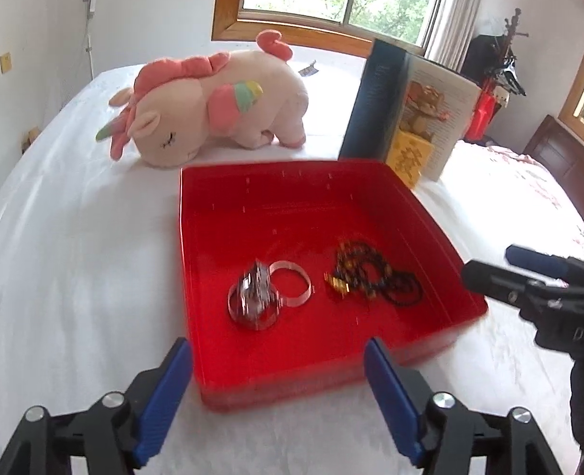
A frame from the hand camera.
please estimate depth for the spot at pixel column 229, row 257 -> Roughly 29.7 cm from the viewpoint.
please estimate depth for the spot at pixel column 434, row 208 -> Roughly 43.5 cm from the viewpoint.
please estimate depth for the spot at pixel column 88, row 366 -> Roughly 18.9 cm from the viewpoint.
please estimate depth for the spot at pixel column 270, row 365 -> Roughly 22.5 cm from the viewpoint.
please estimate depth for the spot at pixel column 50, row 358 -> Roughly 18.3 cm from the viewpoint.
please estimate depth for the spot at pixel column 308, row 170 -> Roughly 34.1 cm from the viewpoint.
